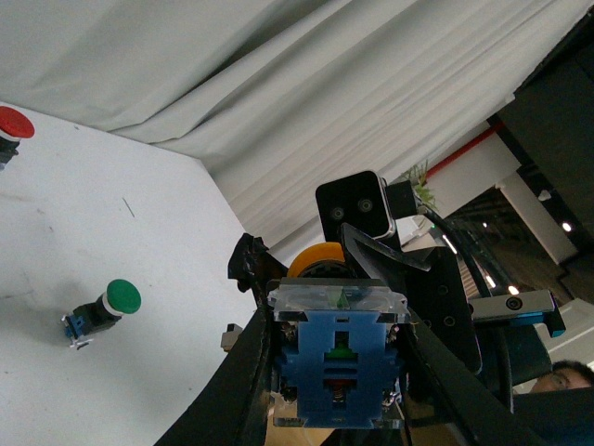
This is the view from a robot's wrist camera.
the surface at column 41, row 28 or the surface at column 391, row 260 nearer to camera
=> Between the surface at column 41, row 28 and the surface at column 391, row 260, the one more in the foreground is the surface at column 391, row 260.
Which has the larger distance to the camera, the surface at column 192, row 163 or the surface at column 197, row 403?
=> Depth comparison of the surface at column 192, row 163 and the surface at column 197, row 403: the farther is the surface at column 192, row 163.
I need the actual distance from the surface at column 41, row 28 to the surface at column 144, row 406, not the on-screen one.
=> Going straight from the surface at column 41, row 28 to the surface at column 144, row 406 covers 42 cm.
